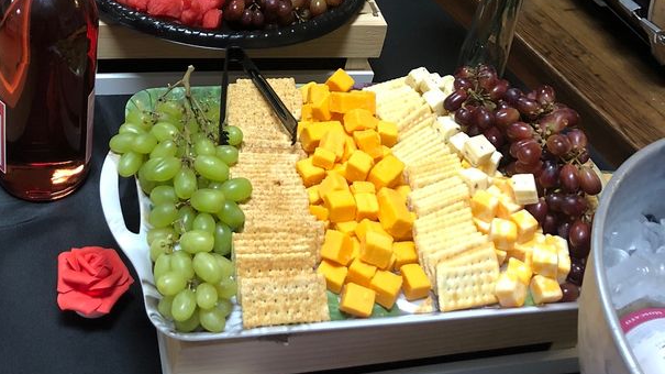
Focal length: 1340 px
The direct distance between the wooden stand at pixel [297, 62] and the fruit platter at pixel [352, 202] works out to thirty-nine centimetres.
At full length, the fruit platter at pixel [352, 202] measures close to forty-nine centimetres.
The dark glass bottle at pixel [44, 66] and the black serving platter at pixel [222, 32] are twenty-nine centimetres apart.
Of the black serving platter at pixel [222, 32] and the dark glass bottle at pixel [44, 66], the shallower in depth is the dark glass bottle.
Ranking the wooden stand at pixel [297, 62] and the green grape bunch at pixel [186, 201] by depth, the farther comes out as the wooden stand.
